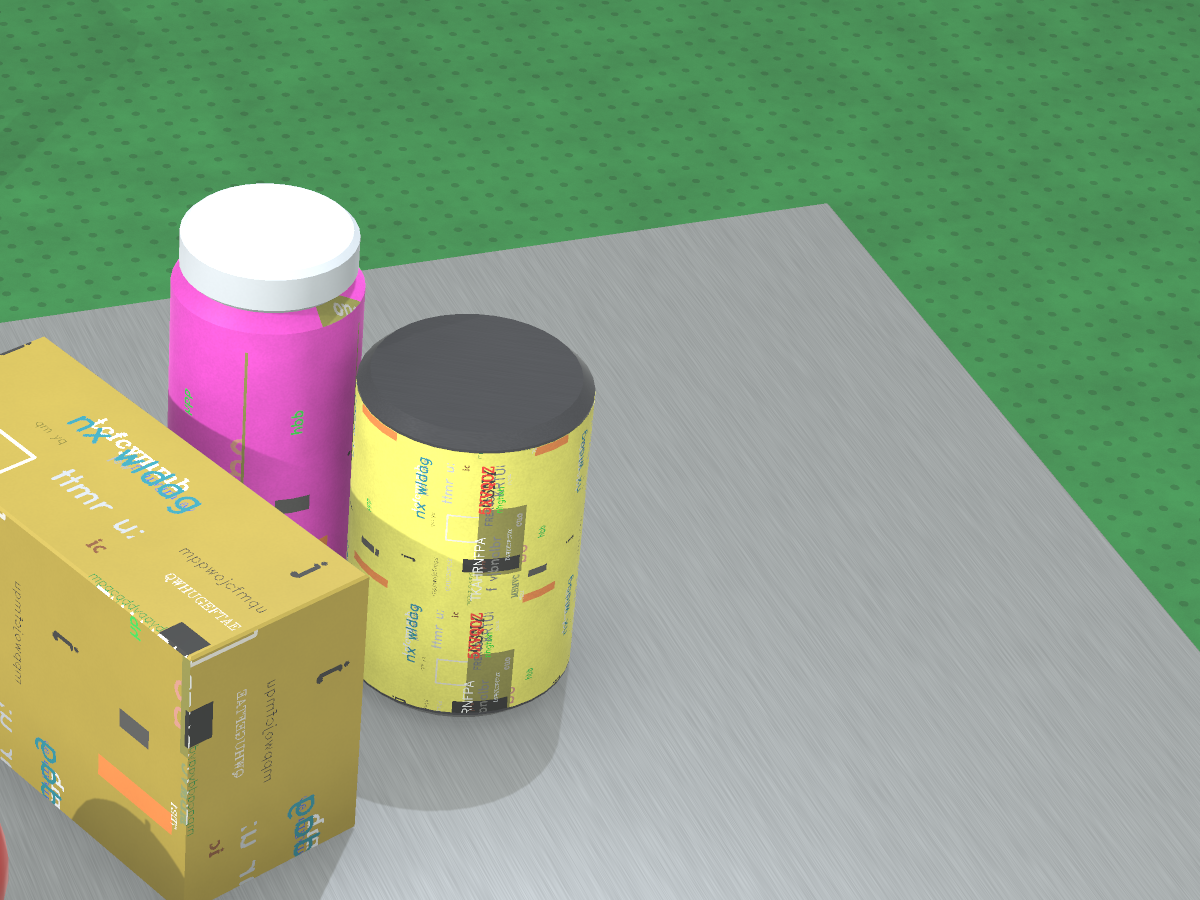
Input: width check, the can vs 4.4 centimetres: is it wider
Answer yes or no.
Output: Yes
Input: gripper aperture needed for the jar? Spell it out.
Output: Six centimetres
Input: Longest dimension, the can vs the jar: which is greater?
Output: The can
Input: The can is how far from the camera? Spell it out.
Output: One hundred nineteen centimetres
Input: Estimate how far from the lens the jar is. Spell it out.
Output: One hundred twenty centimetres
